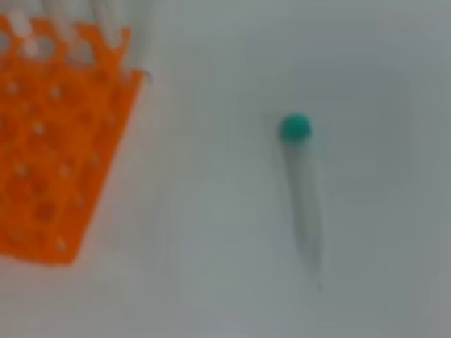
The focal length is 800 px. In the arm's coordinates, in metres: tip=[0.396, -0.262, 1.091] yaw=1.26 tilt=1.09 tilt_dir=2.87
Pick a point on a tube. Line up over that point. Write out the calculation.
Tube: pixel (301, 183)
Where the gripper would land: below the image
Error right in the image ≈ 0.049 m
Error up in the image ≈ 0.260 m
Image right, in the arm's axes = (cos(yaw), sin(yaw)) = (cos(1.26), sin(1.26)) = (0.306, 0.952)
Image up, in the arm's axes = (-sin(yaw), cos(yaw)) = (-0.952, 0.306)
Move = error right × image right + error up × image up = 0.049 × (0.306, 0.952) + 0.260 × (-0.952, 0.306) = (-0.233, 0.126) m
New position = tip + move = (0.396, -0.262) + (-0.233, 0.126) = (0.163, -0.136) m
Length of the move = √((-0.233)² + 0.126²) = 0.265 m
Lined up to begin with (within 0.02 m)? 0.265 ≥ 0.02, so no
